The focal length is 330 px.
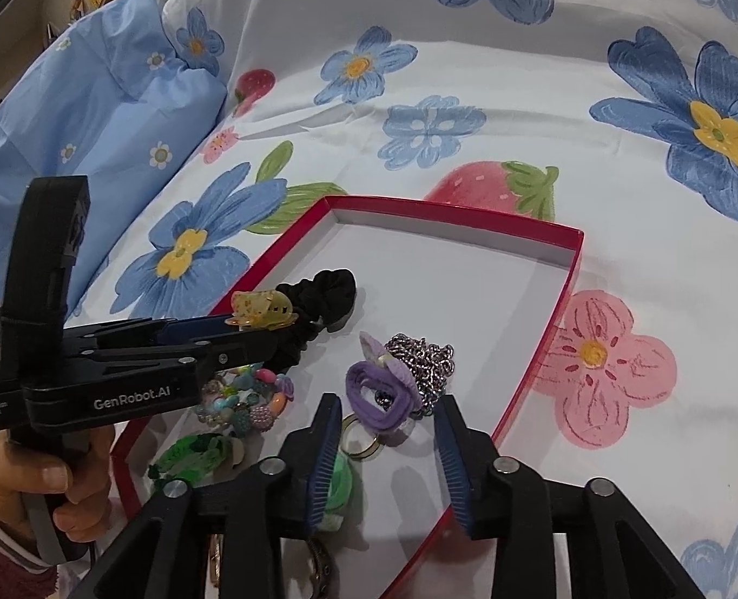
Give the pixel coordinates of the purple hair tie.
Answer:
(380,395)

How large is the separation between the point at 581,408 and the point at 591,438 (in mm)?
15

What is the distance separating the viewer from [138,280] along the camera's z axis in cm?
36.1

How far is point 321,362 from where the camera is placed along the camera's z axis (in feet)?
0.643

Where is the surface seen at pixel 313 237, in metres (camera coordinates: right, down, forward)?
(-0.047, -0.053, 0.278)

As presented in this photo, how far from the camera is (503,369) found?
0.486 feet

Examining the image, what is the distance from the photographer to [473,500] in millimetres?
68

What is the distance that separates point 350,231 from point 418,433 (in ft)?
0.569

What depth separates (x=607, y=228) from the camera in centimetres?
16.3

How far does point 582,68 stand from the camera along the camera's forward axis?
23.1 centimetres

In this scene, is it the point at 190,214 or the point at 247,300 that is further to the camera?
the point at 190,214

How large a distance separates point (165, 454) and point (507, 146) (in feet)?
1.148

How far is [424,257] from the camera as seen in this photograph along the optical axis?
21.7 cm

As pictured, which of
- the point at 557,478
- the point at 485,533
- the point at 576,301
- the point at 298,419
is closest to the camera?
the point at 485,533

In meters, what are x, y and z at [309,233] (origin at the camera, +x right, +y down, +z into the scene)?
(-0.051, -0.057, 0.278)

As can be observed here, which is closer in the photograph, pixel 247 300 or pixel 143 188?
pixel 247 300

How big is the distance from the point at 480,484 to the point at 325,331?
0.152m

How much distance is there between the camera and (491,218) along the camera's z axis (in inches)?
7.37
